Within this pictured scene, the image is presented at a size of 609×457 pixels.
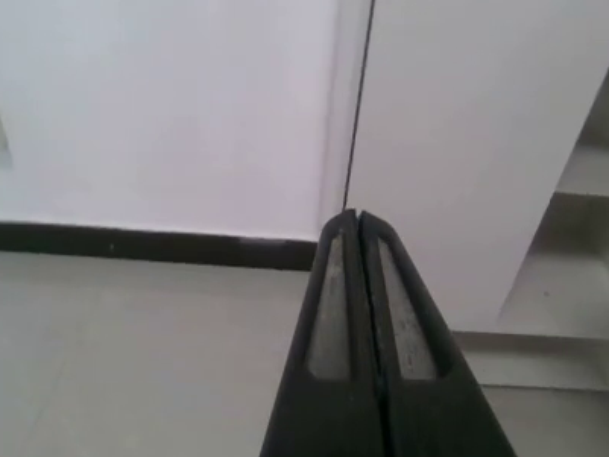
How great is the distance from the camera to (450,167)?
1.653 ft

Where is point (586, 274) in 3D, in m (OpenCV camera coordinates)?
(0.437, 0.070, 0.750)

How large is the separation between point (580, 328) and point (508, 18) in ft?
1.514

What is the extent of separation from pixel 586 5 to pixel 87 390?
0.735 metres

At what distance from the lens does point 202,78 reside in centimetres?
69.9

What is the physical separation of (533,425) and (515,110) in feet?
1.588

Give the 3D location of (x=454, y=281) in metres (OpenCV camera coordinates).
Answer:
(0.184, 0.065, 0.602)

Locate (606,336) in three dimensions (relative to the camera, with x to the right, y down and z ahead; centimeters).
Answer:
(41.7, 14.8, 66.3)

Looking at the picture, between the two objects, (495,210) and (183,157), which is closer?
(495,210)

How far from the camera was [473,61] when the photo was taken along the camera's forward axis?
440 mm

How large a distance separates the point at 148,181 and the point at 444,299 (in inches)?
19.05

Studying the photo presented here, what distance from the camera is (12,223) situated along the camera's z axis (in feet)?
2.699

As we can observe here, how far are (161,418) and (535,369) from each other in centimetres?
56.9

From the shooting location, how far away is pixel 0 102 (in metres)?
0.718

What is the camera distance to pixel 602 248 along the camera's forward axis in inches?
30.38

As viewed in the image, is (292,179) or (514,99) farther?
(292,179)

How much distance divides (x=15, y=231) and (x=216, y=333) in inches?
15.04

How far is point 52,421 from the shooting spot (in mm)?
654

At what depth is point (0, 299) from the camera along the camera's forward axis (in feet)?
2.579

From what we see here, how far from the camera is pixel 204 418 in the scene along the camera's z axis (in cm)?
67.1

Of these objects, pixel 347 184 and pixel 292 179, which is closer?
pixel 347 184
